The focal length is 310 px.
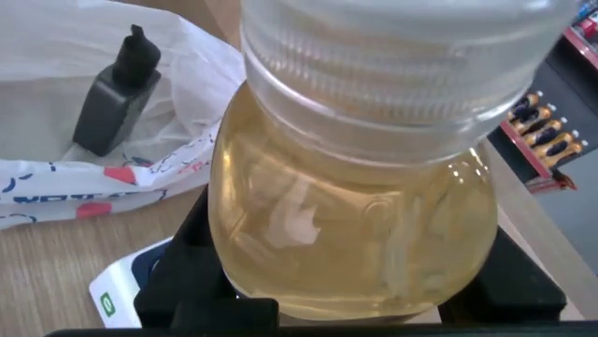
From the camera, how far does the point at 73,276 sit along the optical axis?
0.245 m

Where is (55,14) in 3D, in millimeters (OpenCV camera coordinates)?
(-210, -134, 266)

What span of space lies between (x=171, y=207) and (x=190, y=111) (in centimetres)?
12.9

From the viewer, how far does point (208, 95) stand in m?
0.381

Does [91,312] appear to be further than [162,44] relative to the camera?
No

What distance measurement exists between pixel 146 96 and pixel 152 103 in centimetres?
9.2

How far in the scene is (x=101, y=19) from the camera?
0.963 ft

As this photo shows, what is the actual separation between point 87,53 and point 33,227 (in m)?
0.175

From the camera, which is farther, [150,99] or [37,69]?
[150,99]

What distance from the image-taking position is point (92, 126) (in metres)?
0.289

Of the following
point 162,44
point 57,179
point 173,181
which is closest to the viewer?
point 57,179

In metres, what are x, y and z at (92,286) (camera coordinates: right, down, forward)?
(-0.154, 0.090, 0.229)

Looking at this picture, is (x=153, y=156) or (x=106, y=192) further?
(x=153, y=156)

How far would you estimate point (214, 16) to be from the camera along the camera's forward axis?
664 mm

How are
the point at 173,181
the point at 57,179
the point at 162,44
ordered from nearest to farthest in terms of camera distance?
1. the point at 57,179
2. the point at 173,181
3. the point at 162,44

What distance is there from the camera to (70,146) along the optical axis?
30.4cm

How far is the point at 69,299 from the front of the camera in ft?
0.772

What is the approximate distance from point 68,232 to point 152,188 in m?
0.085

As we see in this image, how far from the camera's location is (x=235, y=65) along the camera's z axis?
36.9cm

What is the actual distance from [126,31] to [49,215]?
0.646 feet

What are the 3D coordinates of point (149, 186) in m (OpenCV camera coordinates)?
(-0.119, 0.016, 0.248)

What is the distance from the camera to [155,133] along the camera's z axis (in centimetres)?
36.4

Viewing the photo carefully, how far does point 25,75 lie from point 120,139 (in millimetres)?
101
